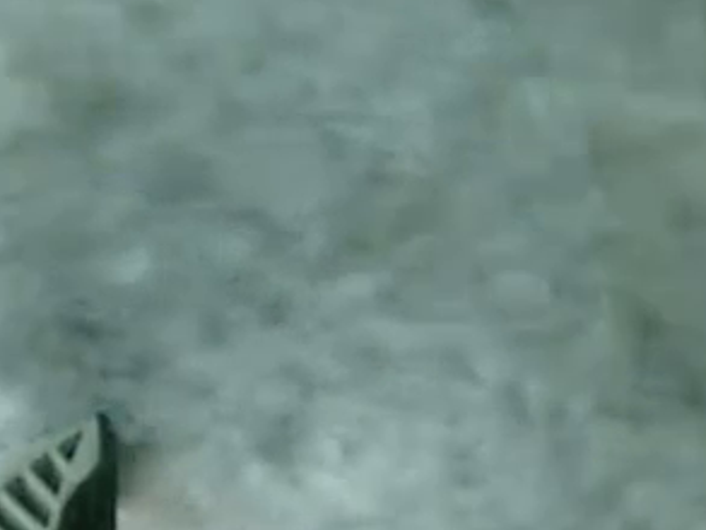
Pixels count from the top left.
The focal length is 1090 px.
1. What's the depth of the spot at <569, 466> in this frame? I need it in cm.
11.9 centimetres
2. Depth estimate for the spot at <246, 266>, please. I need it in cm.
11.0 centimetres
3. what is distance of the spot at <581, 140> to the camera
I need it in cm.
10.5 centimetres
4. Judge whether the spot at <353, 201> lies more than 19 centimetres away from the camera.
Nope
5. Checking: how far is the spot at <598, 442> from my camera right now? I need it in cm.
11.8 centimetres
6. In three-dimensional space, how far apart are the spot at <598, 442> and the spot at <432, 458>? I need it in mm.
17 millimetres
